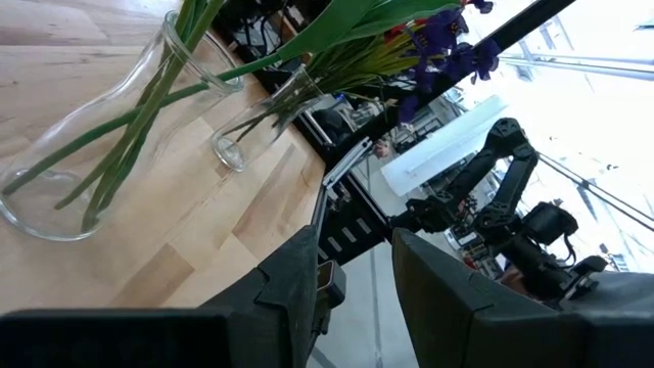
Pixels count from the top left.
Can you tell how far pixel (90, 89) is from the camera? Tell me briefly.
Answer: About 28.4 cm.
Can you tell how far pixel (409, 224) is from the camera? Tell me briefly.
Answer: About 79.3 cm.
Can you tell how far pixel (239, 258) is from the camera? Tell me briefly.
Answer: About 32.1 cm.
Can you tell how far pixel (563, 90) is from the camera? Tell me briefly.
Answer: About 423.7 cm.
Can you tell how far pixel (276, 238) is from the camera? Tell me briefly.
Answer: About 39.7 cm.
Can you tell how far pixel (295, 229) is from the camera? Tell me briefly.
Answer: About 45.1 cm.
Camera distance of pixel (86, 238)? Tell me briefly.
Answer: 20.8 cm, roughly.
